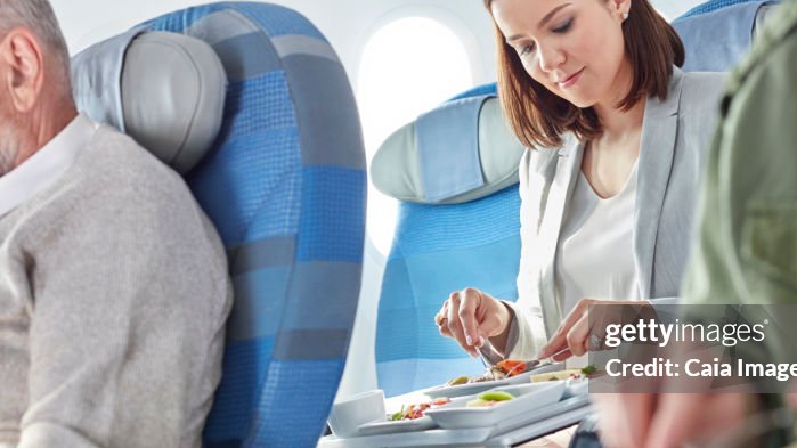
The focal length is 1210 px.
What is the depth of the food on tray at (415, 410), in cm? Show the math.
Opposite edges: (390, 413), (447, 403)
Physical size: about 8.5 cm
Size in pixels = sqrt((447 - 390)^2 + (413 - 403)^2) = 58 px
Distance = focal length * physical size / size in pixels = 1210 * 8.5 / 58 = 177.3 cm
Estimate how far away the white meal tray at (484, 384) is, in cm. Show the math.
Opposite edges: (426, 396), (564, 367)
Physical size: about 21.8 cm
Size in pixels = sqrt((564 - 426)^2 + (396 - 367)^2) = 141 px
Distance = focal length * physical size / size in pixels = 1210 * 21.8 / 141 = 187.1 cm
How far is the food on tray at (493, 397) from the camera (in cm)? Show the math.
Opposite edges: (468, 404), (513, 395)
Physical size: about 6.5 cm
Size in pixels = sqrt((513 - 468)^2 + (404 - 395)^2) = 46 px
Distance = focal length * physical size / size in pixels = 1210 * 6.5 / 46 = 171.0 cm
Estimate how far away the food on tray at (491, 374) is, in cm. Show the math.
Opposite edges: (448, 385), (526, 362)
Physical size: about 13.3 cm
Size in pixels = sqrt((526 - 448)^2 + (385 - 362)^2) = 81 px
Distance = focal length * physical size / size in pixels = 1210 * 13.3 / 81 = 198.7 cm
